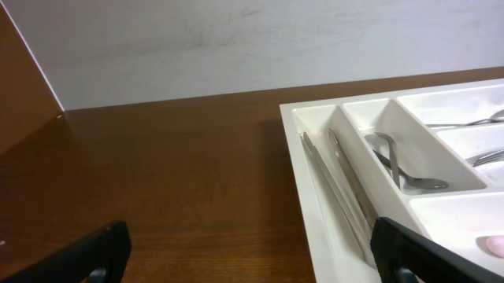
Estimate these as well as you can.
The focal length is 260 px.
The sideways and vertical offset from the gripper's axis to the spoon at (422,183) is 20.3cm to the right and 10.6cm down.
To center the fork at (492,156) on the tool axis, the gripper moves 30.0cm to the right and 8.3cm down.
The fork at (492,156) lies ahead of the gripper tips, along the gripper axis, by 20.6cm.
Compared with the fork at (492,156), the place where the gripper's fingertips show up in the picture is lower.
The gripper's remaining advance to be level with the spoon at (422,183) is 18.1cm.
